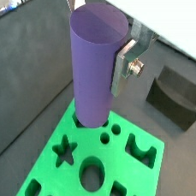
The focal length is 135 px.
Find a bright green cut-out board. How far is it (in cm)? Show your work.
Location: (73, 168)
Edges: (42, 151), (163, 151)
Size in pixels = 163 - 42 = 121 px
True size ≈ 26.1 cm
Depth = focal length * true size / size in pixels = 135 * 26.1 / 121 = 29.1 cm
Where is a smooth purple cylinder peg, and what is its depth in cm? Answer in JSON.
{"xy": [96, 66], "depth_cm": 13.1}
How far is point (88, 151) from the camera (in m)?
0.290
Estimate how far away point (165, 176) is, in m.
0.308
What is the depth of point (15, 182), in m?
0.312
